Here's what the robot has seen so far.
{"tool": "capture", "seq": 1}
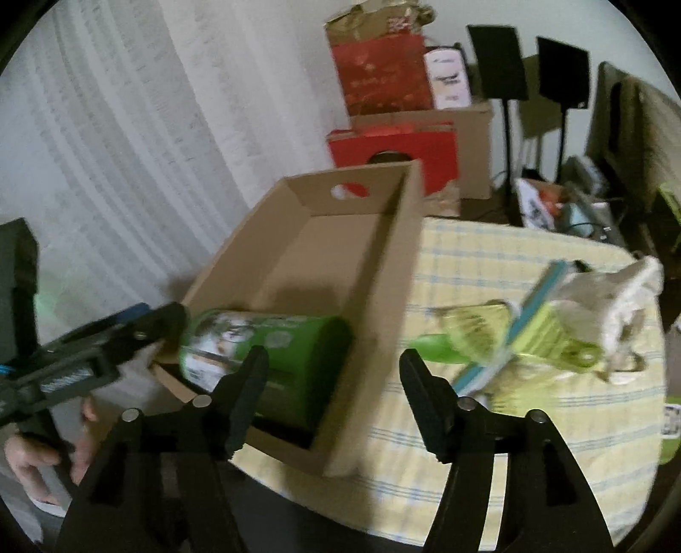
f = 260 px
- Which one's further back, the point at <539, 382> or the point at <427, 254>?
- the point at <427, 254>
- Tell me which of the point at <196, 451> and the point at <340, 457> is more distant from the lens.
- the point at <340, 457>
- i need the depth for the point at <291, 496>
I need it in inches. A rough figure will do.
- roughly 7 in
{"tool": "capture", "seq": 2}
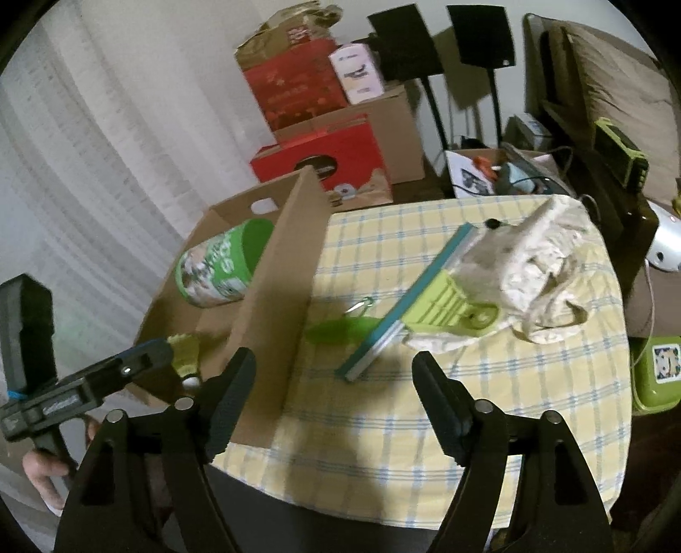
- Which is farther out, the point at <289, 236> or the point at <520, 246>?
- the point at <289, 236>
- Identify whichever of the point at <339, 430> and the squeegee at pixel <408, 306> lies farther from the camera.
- the squeegee at pixel <408, 306>
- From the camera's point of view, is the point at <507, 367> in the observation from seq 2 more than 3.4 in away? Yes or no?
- yes
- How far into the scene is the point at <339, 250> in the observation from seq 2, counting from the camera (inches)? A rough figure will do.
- roughly 14 in
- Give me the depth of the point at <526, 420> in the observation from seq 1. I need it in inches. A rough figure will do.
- roughly 2 in
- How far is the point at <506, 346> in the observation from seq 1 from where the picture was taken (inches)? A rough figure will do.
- roughly 8 in
